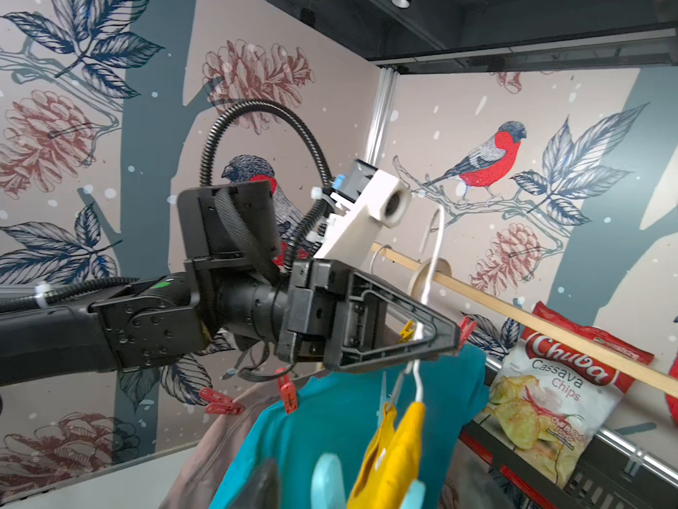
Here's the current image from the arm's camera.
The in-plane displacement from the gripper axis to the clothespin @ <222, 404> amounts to 0.170 metres left and 0.209 metres down.
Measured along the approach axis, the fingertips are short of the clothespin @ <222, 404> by 0.229 metres.
